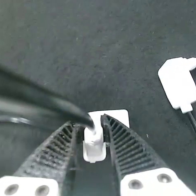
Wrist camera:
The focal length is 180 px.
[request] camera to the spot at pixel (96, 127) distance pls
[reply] Around 11.9cm
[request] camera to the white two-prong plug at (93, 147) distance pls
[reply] Around 12.2cm
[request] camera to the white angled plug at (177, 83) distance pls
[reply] Around 18.8cm
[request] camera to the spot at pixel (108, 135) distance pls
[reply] Around 11.3cm
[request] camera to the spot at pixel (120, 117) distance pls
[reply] Around 19.6cm
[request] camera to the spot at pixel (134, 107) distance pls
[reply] Around 20.7cm
